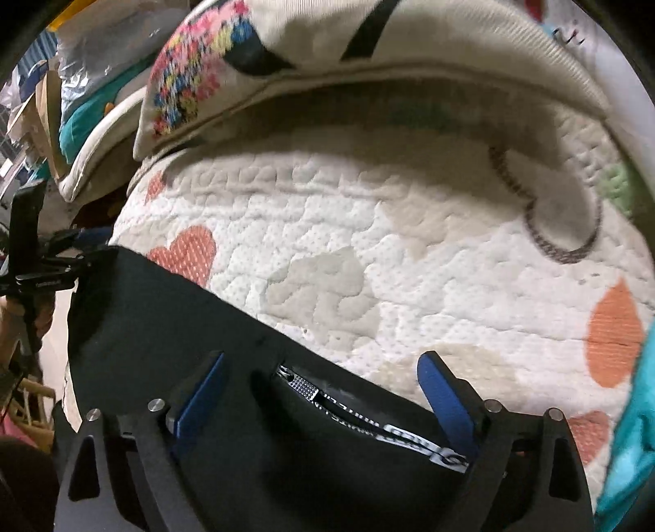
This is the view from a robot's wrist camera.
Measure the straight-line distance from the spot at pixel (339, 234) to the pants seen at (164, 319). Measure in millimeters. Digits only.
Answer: 140
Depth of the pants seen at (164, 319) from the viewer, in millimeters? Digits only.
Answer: 157
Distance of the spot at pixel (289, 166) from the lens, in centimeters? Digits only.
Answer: 17.2
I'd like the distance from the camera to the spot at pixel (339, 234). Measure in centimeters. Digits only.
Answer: 15.7
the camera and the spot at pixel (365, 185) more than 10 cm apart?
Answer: Yes.
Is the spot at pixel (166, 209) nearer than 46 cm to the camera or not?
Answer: Yes.
